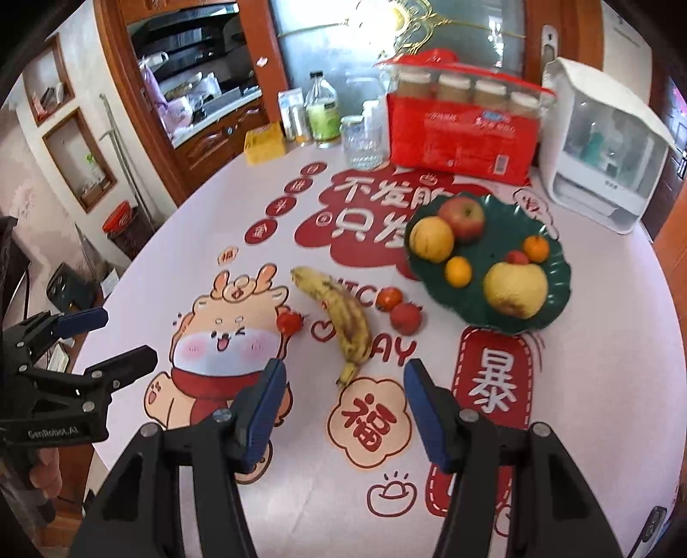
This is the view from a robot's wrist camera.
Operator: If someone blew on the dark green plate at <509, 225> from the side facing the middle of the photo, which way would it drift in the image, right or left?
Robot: right
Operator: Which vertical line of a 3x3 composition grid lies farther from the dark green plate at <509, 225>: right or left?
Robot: left
